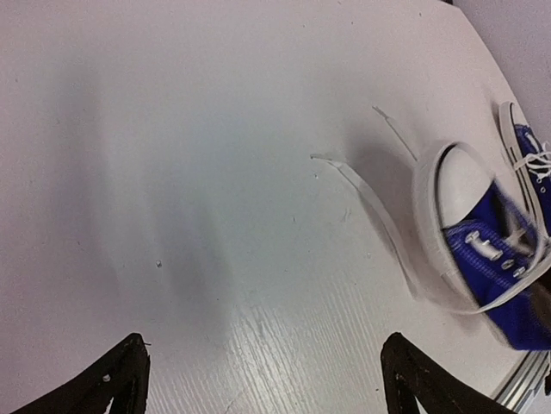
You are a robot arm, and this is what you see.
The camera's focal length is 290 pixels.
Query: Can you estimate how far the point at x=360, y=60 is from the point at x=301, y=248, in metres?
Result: approximately 0.238 meters
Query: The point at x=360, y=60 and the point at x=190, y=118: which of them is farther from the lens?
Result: the point at x=360, y=60
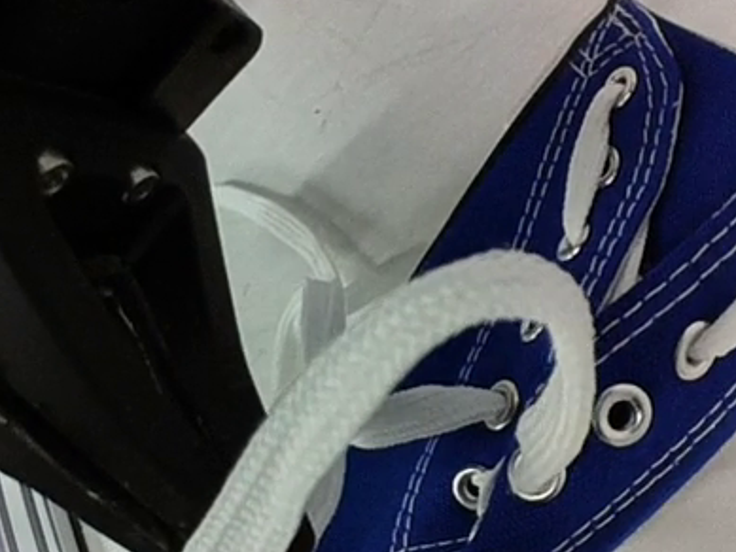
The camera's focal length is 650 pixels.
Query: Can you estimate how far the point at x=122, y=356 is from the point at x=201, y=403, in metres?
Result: approximately 0.023 meters
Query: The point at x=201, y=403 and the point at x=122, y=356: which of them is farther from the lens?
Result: the point at x=201, y=403
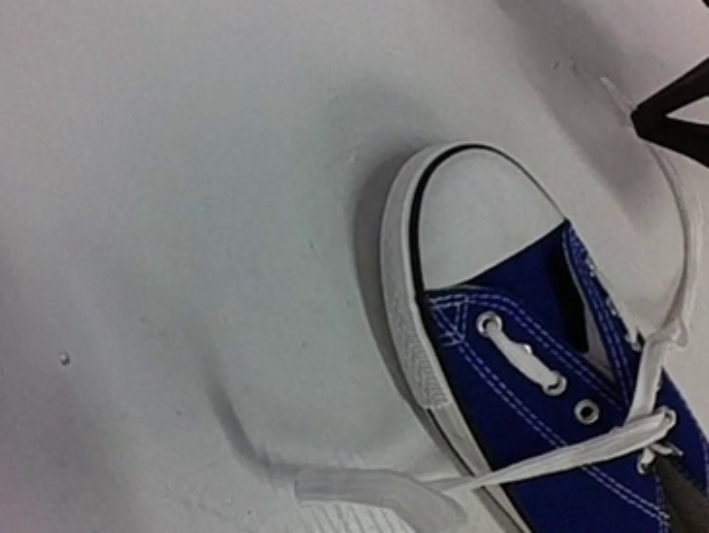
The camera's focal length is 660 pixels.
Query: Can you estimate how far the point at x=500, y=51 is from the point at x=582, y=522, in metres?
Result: approximately 0.229 meters
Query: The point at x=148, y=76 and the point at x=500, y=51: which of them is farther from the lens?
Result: the point at x=500, y=51
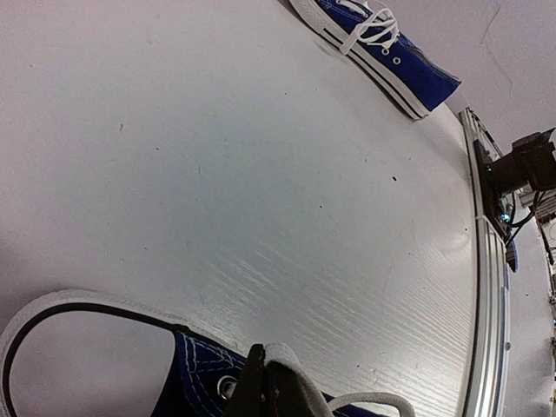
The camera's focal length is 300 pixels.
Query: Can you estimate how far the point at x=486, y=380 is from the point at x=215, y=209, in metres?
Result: approximately 0.327 meters
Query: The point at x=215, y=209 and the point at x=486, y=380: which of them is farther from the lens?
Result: the point at x=486, y=380
